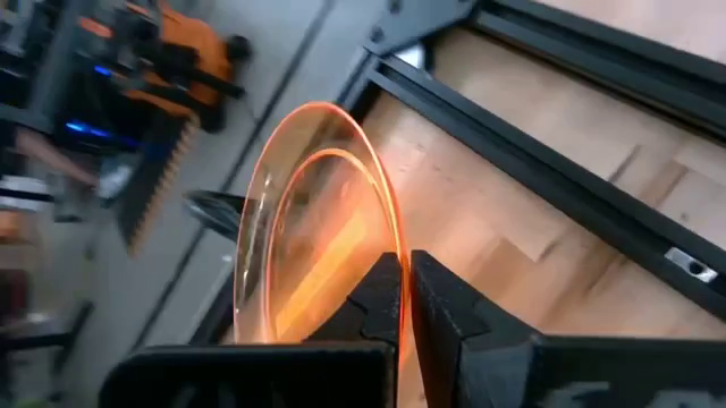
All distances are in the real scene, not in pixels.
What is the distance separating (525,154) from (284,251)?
0.426 feet

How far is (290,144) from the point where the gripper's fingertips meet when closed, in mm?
100

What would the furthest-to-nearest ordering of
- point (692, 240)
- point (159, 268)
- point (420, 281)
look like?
point (159, 268)
point (692, 240)
point (420, 281)

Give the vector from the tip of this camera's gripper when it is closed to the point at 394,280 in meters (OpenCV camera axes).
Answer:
(-0.005, -0.001, -0.026)

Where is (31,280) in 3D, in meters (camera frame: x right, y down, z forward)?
(-3.287, 0.738, 3.518)

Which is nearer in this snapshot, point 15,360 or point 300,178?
point 300,178

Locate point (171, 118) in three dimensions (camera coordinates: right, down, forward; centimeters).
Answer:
(-130.3, -56.2, 239.2)

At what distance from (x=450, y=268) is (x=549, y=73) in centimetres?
11.6

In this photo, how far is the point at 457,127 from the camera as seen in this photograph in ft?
0.677

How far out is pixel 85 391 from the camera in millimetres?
2486

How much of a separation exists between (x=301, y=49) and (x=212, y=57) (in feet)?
1.866

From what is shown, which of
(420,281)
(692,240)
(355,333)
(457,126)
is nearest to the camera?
(355,333)

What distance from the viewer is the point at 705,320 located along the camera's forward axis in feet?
0.475

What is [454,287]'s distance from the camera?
8.0 centimetres

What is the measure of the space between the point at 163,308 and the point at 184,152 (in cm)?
92.2

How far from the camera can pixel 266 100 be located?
1.826 metres

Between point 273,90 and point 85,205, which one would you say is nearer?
point 273,90

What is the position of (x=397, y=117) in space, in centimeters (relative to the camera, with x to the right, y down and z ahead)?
(1.8, -5.7, 24.3)

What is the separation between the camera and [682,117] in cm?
15.0

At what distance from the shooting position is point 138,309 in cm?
223.8

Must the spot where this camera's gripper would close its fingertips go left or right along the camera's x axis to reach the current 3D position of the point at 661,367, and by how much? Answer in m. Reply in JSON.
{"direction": "right", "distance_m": 0.017}

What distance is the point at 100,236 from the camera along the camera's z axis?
2.767 metres

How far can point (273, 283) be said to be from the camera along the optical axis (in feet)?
0.605

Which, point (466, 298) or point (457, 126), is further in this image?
point (457, 126)

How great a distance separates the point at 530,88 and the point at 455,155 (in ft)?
0.173

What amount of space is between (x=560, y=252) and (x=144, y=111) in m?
2.778

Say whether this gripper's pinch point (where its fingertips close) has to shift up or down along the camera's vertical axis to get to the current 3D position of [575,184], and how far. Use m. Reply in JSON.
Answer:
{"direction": "up", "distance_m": 0.028}
